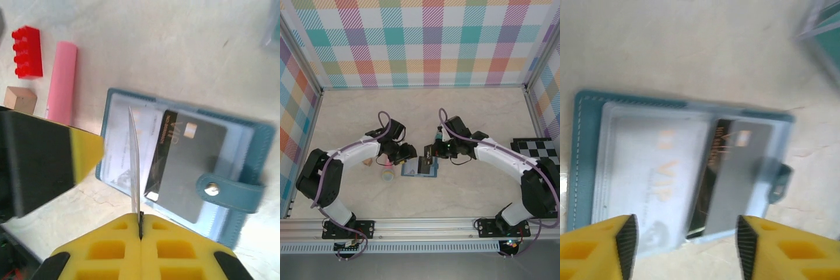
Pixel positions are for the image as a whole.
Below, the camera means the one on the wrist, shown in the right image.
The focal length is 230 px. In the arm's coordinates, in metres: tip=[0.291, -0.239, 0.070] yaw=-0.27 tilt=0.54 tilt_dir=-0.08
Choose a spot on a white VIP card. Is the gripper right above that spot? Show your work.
White VIP card: at (653, 175)
Where the gripper would land: (648, 182)
Offset right in the image ≈ 0.002 m
Offset up in the image ≈ 0.003 m
Image right, in the arm's axes = (cos(yaw), sin(yaw)) = (cos(-0.27), sin(-0.27)) = (0.964, -0.267)
Image up, in the arm's axes = (-sin(yaw), cos(yaw)) = (0.267, 0.964)
Move = offset right * image right + offset up * image up = 0.002 * (0.964, -0.267) + 0.003 * (0.267, 0.964) = (0.003, 0.002) m
New position = tip + move = (0.291, -0.239) + (0.003, 0.002) = (0.294, -0.237) m
Length of the move = sqrt(0.003^2 + 0.002^2) = 0.004 m
Lined up (within 0.02 m)? 0.004 < 0.02, so yes
